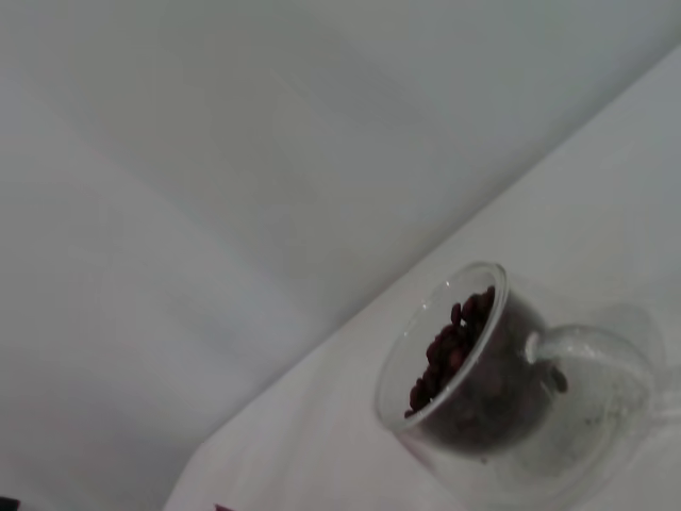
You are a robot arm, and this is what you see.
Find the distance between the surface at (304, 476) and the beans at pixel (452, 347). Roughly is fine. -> 284 millimeters.
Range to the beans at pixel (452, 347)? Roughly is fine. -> 289 millimeters.
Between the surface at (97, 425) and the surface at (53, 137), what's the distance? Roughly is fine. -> 494 millimeters.
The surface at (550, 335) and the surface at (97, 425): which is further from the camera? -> The surface at (97, 425).
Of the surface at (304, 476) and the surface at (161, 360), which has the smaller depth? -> The surface at (304, 476).
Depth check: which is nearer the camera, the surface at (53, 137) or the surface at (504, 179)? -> The surface at (504, 179).
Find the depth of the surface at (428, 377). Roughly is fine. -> 289 millimeters.
